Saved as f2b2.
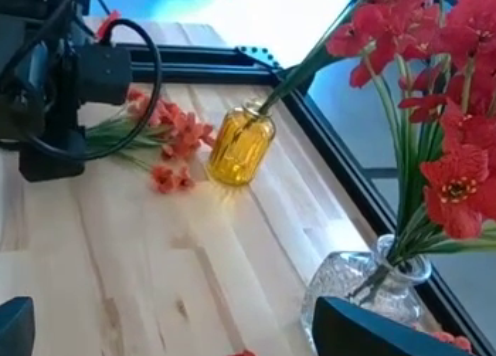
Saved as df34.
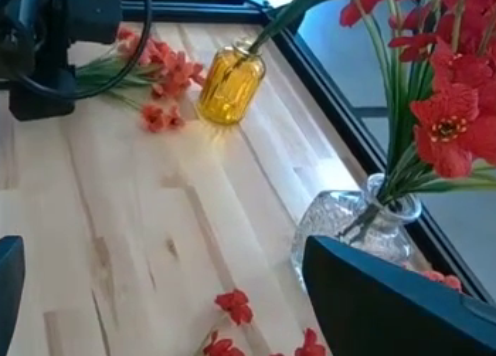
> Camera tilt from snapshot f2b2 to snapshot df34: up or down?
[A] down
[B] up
[A] down
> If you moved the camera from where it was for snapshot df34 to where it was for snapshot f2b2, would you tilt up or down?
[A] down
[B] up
[B] up
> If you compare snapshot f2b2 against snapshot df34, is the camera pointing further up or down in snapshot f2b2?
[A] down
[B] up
[B] up
